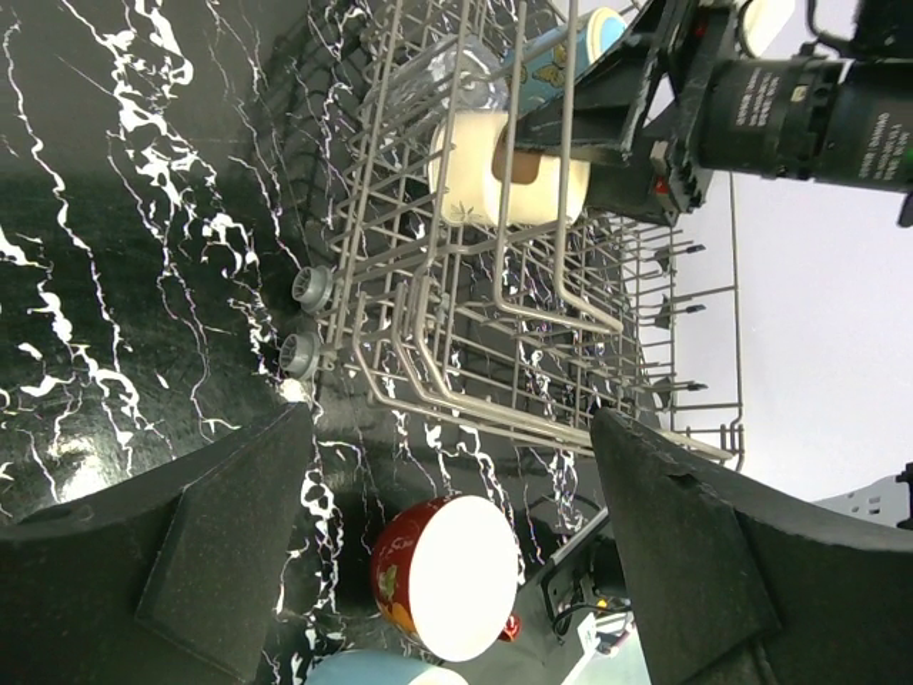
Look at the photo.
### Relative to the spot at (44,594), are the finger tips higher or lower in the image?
higher

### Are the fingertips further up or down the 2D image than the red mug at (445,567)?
up

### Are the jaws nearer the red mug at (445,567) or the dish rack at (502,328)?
the red mug

